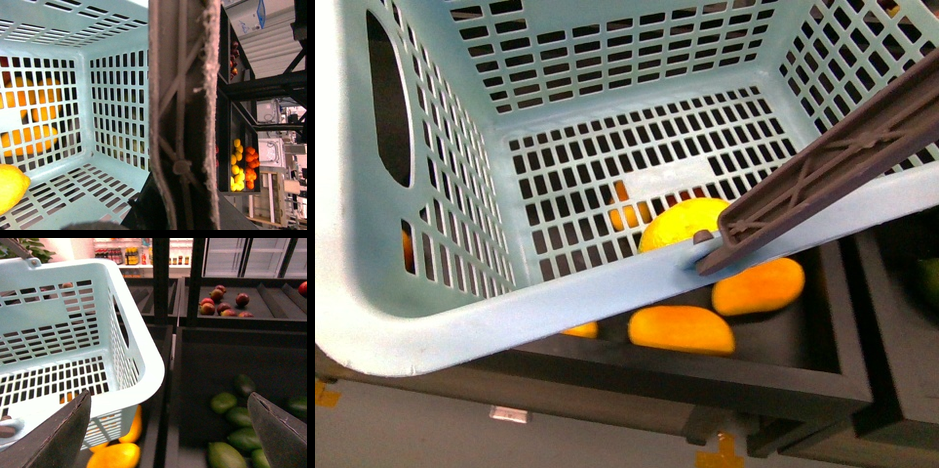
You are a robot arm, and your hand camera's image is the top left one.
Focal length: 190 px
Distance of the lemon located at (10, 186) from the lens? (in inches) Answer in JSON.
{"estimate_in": 9.7}
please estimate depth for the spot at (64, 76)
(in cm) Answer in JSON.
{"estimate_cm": 33.5}
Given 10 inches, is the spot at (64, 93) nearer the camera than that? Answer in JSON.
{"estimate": false}
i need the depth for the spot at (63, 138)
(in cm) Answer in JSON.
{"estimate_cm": 34.9}
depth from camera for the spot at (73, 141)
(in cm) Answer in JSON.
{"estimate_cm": 36.2}
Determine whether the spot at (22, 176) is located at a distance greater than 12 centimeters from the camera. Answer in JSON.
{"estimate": true}
